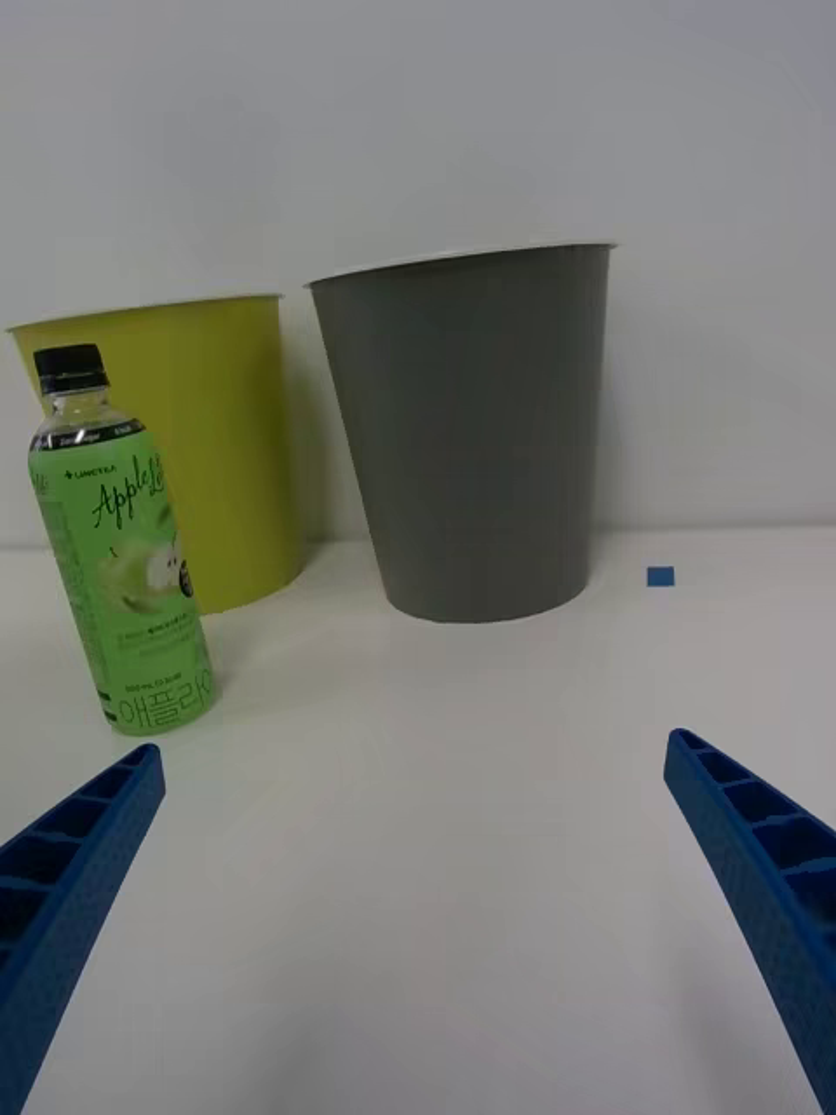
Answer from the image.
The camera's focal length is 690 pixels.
[request] What is the longest measurement of the bright green plastic bottle?
[reply] 205 millimetres
[request] Work out how far the light green bin @ x=206, y=446 is from the camera's viewpoint.
[reply] 495 millimetres
[request] Test: the gray bin @ x=474, y=436 width greater than 240 millimetres?
[reply] no
[request] distance from camera to the gray bin @ x=474, y=436?
[reply] 412 millimetres
[request] Guess how far the bright green plastic bottle is from the lens.
[reply] 343 millimetres
